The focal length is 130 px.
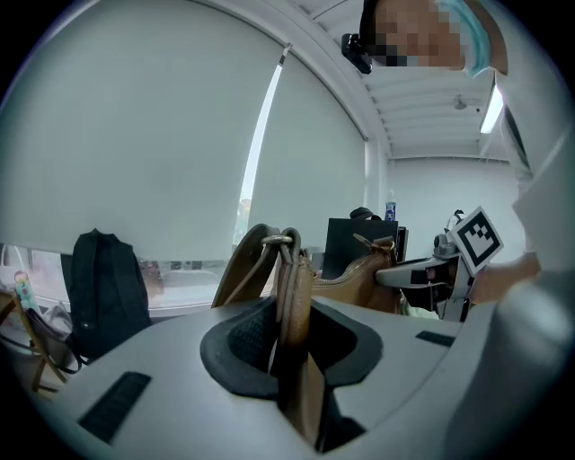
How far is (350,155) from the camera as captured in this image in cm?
148.3

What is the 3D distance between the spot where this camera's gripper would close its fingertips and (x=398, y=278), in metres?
0.15

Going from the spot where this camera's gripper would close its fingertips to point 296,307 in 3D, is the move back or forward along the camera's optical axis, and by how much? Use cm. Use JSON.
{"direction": "back", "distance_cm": 2.9}

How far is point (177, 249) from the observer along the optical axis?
49.5 centimetres

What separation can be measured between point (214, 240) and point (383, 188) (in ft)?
8.35

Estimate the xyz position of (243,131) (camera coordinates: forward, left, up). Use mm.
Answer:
(614, 240, 517)

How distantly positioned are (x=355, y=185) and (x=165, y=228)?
188.4 centimetres

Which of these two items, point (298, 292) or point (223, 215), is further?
point (223, 215)

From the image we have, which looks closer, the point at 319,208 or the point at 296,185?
the point at 296,185

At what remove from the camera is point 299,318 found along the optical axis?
0.08 meters

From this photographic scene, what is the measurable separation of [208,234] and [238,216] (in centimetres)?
17.6

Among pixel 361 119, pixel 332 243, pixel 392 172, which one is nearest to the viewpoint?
pixel 332 243

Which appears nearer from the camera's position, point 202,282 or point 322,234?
point 202,282

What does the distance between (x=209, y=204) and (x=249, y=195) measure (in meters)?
0.20

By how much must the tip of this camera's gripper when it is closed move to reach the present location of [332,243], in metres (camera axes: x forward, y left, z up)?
(0.603, -0.236, -0.032)

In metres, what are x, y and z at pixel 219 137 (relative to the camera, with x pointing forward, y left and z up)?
(0.543, 0.330, 0.438)

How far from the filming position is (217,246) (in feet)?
2.06

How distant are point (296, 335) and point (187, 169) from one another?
67.8 cm

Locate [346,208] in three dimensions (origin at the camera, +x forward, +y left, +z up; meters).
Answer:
(1.446, -0.656, 0.218)

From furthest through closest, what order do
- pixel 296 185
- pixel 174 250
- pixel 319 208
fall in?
pixel 319 208 → pixel 296 185 → pixel 174 250

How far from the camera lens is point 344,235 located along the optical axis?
67.1 cm

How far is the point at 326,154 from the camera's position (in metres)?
1.11

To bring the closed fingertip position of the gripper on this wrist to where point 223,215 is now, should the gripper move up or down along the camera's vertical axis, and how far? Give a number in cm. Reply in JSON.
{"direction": "up", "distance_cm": 11.7}

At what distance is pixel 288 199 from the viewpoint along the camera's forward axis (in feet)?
2.80

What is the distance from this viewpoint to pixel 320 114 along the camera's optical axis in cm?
102.2

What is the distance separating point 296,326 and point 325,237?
1.16 m

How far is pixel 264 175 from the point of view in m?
0.72
